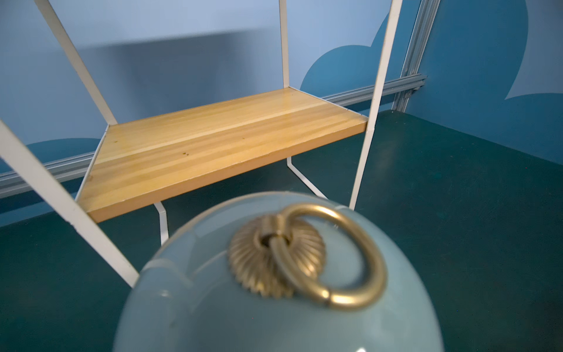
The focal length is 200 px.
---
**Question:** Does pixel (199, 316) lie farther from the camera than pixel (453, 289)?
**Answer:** no

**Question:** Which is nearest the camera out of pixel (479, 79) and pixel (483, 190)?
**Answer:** pixel (483, 190)

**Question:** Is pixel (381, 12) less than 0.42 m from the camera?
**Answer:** no

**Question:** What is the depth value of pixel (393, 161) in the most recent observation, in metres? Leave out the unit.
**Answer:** 0.418

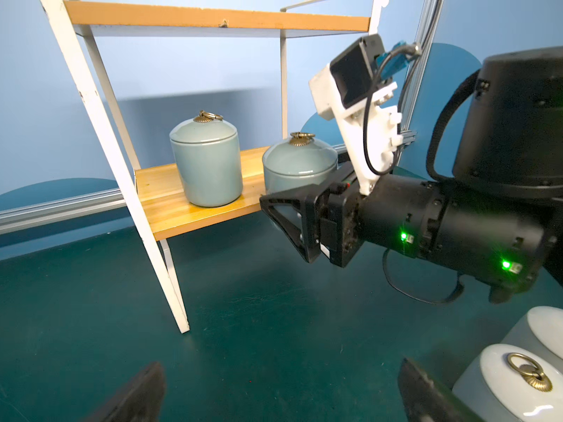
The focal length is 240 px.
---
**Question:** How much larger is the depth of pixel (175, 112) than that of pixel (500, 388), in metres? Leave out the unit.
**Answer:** 0.328

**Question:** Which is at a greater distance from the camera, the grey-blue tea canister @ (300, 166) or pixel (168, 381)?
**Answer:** pixel (168, 381)

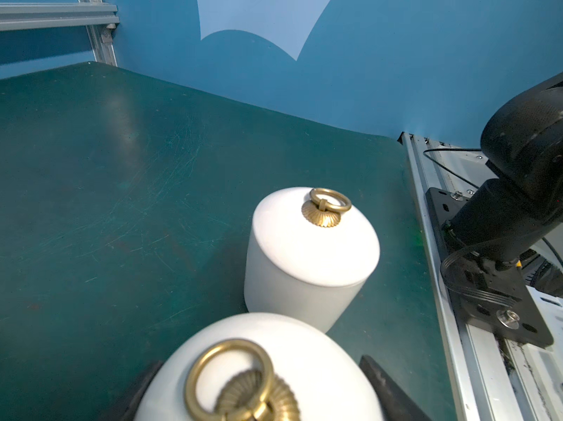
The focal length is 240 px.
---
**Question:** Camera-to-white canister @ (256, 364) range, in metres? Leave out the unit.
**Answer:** 0.066

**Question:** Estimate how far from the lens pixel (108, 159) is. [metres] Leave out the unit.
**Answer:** 0.262

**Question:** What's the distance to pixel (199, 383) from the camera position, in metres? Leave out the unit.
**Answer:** 0.061

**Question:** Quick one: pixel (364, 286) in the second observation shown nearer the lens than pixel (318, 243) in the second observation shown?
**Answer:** no

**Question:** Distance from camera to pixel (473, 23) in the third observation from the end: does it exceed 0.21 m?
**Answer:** yes

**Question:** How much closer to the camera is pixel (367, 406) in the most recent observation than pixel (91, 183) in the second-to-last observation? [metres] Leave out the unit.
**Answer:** 0.439

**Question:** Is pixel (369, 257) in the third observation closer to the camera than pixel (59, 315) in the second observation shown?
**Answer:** yes

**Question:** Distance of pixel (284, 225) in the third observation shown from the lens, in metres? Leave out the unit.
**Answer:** 0.130

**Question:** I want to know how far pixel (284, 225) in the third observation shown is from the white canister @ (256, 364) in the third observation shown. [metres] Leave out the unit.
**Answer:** 0.072

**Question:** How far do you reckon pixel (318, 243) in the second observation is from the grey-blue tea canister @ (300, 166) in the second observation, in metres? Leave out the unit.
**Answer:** 0.069

